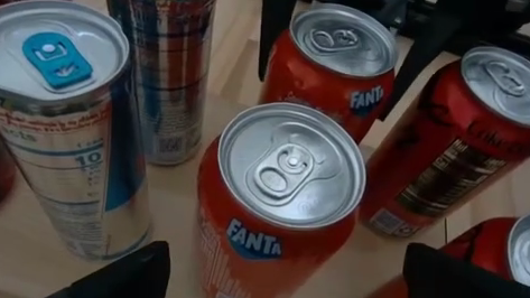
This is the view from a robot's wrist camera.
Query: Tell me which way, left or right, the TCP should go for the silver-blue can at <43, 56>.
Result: left
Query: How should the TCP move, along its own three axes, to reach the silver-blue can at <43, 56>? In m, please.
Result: left: 0.081m, up: 0.059m and forward: 0.030m
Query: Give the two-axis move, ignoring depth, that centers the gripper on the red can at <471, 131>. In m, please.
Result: right: 0.093m and up: 0.026m
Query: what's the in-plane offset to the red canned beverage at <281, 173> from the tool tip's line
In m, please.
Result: left: 0.002m and up: 0.021m
